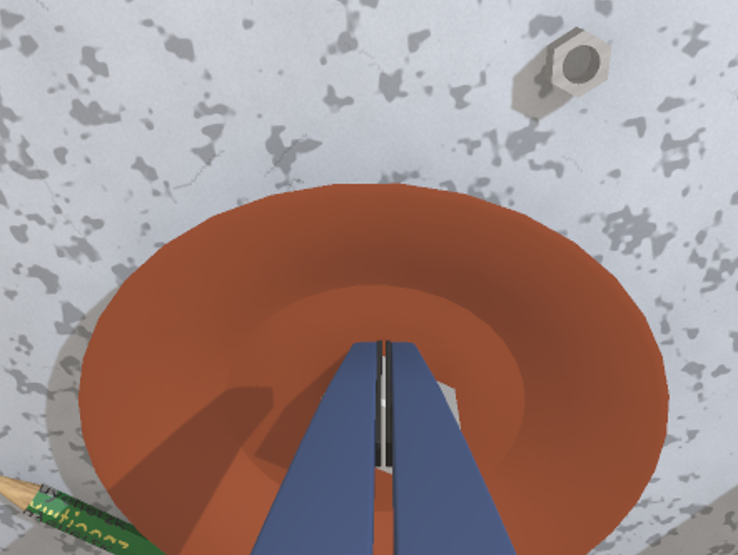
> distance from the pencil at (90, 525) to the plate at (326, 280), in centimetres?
13.5
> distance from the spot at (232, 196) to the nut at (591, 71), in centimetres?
9.5
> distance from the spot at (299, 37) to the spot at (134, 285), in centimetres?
7.2
